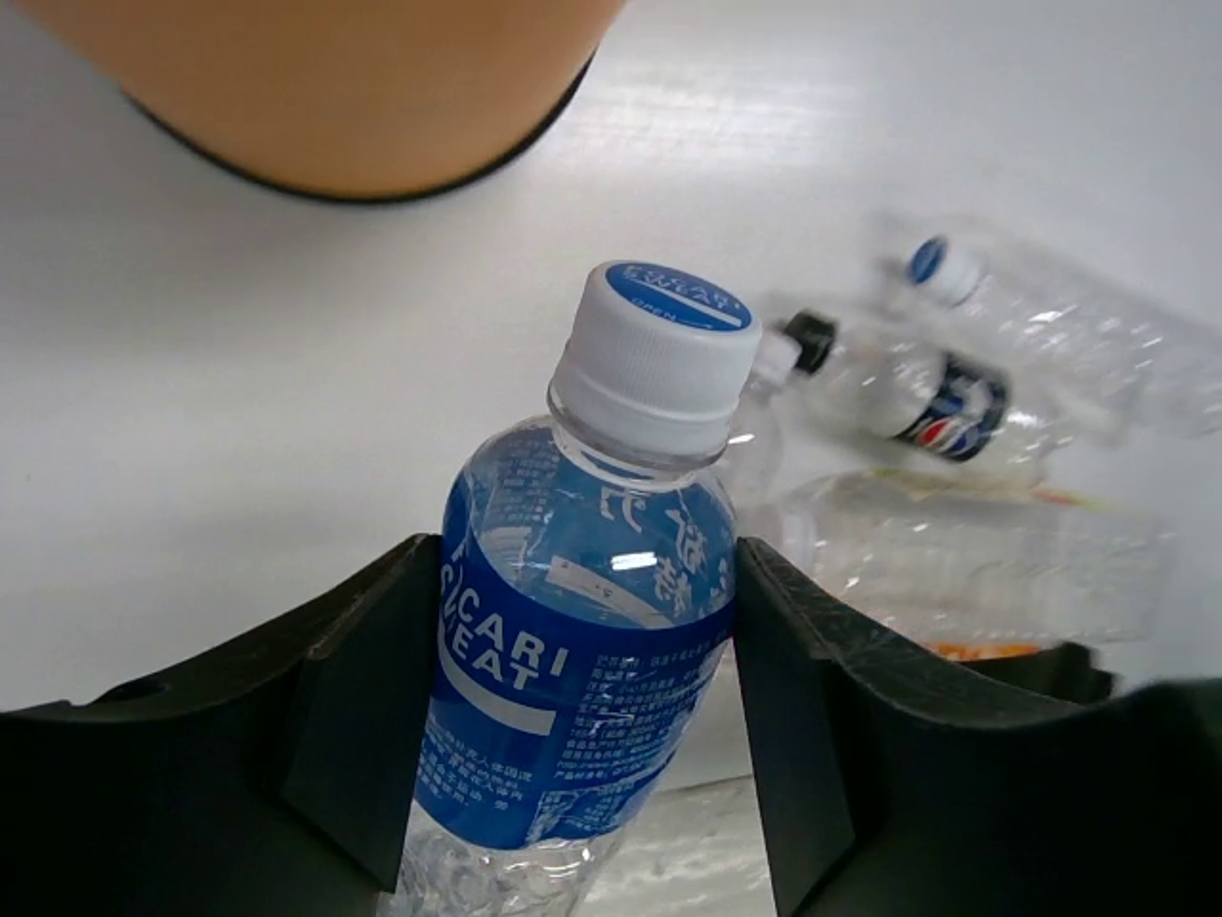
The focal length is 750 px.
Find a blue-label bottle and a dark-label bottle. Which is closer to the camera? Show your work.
Blue-label bottle: at (573, 669), depth ~ 11.8 cm
Dark-label bottle: at (930, 405), depth ~ 36.5 cm
Comparison: 11.8 < 36.5
Closer to the camera: blue-label bottle
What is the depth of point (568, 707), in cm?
12.2
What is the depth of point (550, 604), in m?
0.115
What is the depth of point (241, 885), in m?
0.071
